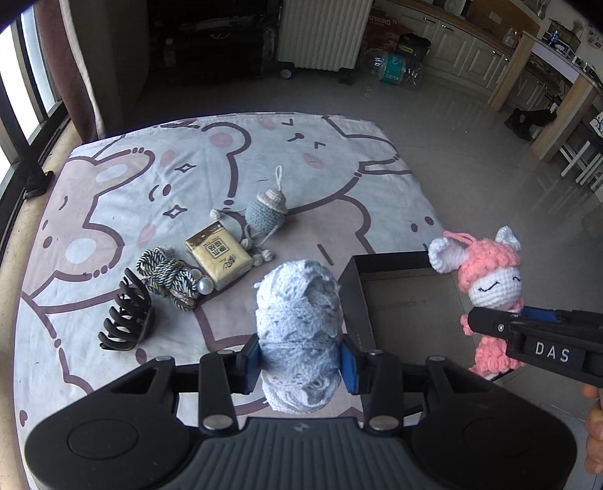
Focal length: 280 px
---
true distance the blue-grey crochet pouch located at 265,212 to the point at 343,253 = 120 mm
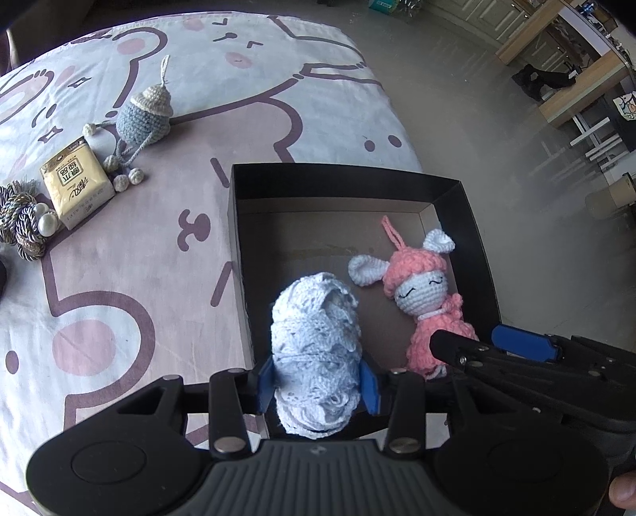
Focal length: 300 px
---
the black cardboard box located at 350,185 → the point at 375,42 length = 899 mm
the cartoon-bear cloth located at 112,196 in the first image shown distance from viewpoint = 385 mm
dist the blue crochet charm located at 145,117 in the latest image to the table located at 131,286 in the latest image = 146 mm
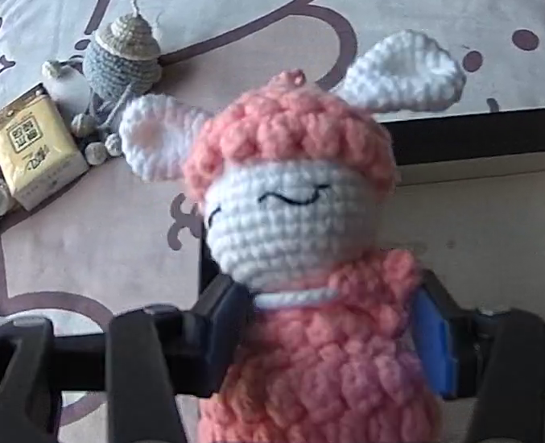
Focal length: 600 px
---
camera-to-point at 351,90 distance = 146 mm
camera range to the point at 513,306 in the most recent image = 309 mm
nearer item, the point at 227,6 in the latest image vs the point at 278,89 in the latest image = The point at 278,89 in the latest image
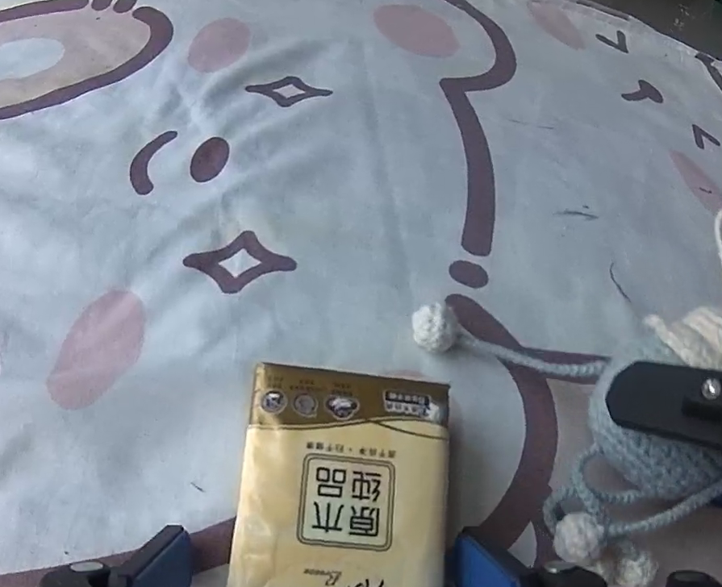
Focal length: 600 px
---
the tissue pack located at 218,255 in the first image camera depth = 327 mm
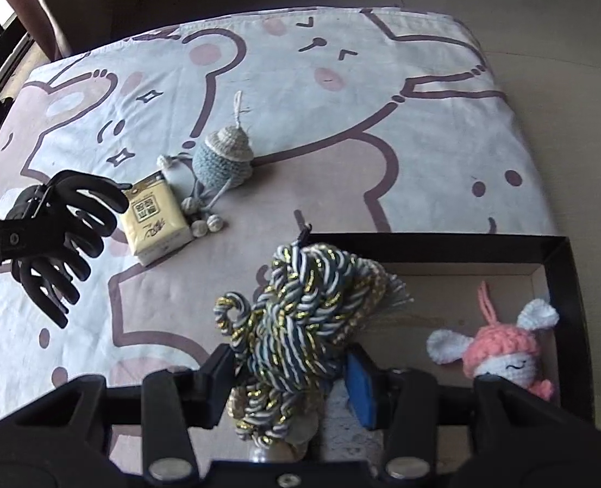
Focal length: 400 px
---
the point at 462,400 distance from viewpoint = 84 mm
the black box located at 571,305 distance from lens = 239 mm
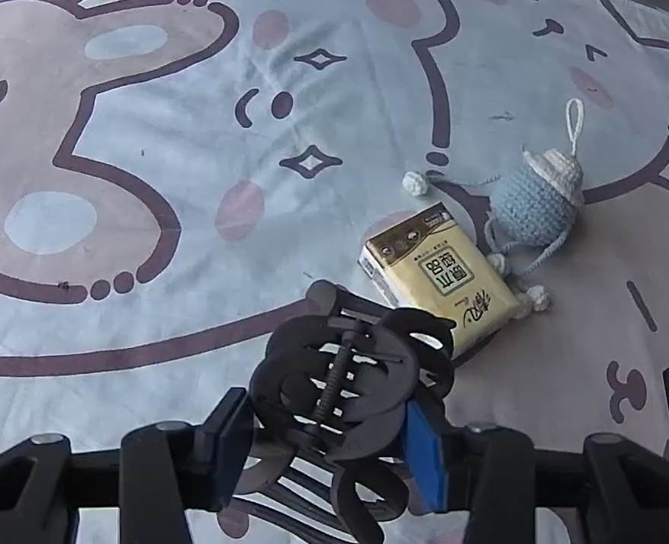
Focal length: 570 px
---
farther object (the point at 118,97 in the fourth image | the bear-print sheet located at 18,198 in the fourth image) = The point at 118,97 in the fourth image
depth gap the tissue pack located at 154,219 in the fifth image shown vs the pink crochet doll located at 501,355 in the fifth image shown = 103 mm
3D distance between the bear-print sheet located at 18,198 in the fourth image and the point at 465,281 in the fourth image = 177 mm
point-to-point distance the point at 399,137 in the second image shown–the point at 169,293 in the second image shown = 321 mm
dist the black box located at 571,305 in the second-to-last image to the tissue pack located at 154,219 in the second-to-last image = 343 mm
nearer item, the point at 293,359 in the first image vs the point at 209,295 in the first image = The point at 293,359 in the first image
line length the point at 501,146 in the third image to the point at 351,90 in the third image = 196 mm
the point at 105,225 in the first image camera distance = 359 mm
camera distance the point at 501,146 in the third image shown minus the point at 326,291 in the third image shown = 184 mm
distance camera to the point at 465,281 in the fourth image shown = 220 mm
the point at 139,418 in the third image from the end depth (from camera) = 169 mm
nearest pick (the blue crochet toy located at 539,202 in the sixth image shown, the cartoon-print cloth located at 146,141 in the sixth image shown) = The blue crochet toy
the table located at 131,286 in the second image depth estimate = 199 mm
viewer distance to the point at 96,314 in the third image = 355 mm
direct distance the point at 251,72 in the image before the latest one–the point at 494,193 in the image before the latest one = 313 mm
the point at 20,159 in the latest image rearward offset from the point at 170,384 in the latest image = 63 mm
